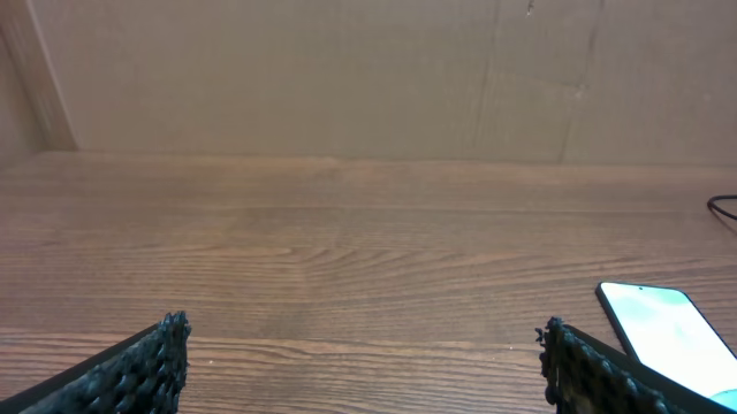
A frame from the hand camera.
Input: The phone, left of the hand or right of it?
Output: right
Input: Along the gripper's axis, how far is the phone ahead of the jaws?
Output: 0.154 m
